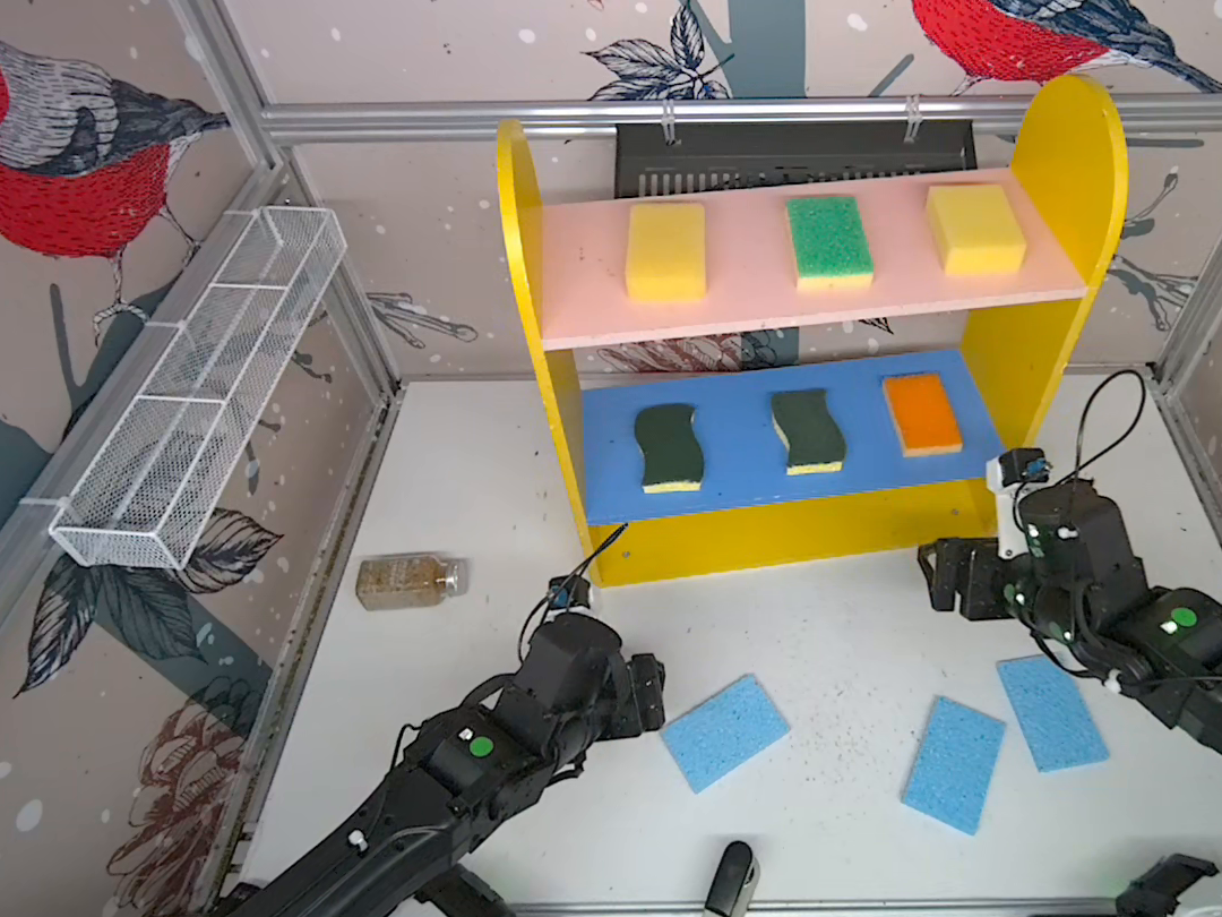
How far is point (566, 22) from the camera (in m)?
0.893
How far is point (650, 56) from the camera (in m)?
0.929
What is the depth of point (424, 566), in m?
0.977
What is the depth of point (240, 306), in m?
0.875
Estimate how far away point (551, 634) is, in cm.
61.3
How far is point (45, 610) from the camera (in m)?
0.679
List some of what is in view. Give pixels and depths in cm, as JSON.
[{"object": "green yellow sponge", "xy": [831, 254], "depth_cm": 73.9}, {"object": "orange sponge", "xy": [926, 423], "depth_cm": 96.7}, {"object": "yellow shelf frame", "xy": [1086, 177], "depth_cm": 68.5}, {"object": "white wire mesh basket", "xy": [144, 499], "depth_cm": 70.8}, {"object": "seasoning jar", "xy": [398, 581], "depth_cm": 96.1}, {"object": "black vent panel", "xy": [652, 161], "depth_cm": 95.6}]
